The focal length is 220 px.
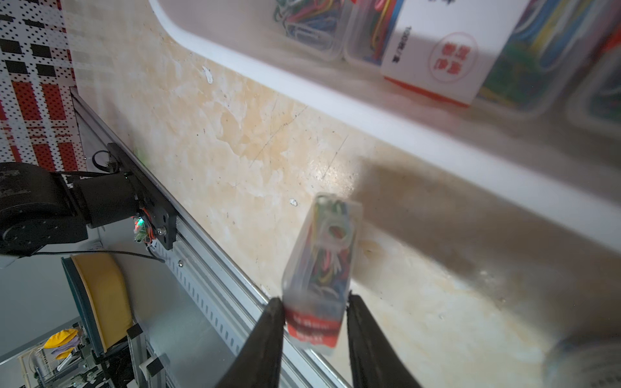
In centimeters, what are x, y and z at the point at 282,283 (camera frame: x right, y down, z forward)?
(-1.2, 3.4, 8.6)

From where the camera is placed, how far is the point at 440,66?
7.5cm

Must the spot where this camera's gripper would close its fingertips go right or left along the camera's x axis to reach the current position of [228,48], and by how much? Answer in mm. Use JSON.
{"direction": "left", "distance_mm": 30}

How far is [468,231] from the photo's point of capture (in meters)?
0.10

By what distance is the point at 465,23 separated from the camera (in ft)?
0.22

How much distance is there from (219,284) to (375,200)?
226 millimetres

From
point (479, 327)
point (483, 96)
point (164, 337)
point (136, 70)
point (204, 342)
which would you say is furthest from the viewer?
point (164, 337)

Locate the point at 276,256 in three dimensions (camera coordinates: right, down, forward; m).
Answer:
(-0.031, 0.053, 0.190)

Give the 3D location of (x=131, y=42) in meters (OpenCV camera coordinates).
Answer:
(-0.212, -0.163, 0.254)

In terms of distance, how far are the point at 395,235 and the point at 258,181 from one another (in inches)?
4.46

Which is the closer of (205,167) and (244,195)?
(244,195)

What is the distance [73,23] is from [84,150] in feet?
0.84

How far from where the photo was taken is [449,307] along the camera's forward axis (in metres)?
0.12

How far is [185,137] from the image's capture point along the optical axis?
233 millimetres

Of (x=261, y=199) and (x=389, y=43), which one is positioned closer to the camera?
(x=389, y=43)

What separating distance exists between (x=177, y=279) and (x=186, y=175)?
0.18 m

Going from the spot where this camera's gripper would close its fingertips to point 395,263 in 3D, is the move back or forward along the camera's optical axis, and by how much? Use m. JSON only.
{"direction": "forward", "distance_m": 0.033}

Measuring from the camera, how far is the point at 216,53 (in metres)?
0.08

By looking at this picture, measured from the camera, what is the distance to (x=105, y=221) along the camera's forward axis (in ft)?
0.95

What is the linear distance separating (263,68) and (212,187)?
0.599 feet

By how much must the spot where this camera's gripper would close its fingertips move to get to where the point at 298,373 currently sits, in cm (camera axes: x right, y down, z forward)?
(-1.4, 11.3, 11.4)

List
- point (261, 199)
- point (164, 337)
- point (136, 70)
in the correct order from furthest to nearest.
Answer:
1. point (164, 337)
2. point (136, 70)
3. point (261, 199)

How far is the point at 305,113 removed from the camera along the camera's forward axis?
5.56 inches

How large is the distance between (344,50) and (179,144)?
0.22m

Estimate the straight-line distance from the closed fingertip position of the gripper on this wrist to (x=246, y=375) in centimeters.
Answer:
4.2

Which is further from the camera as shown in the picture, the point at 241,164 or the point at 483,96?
the point at 241,164

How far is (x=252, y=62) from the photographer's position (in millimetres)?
71
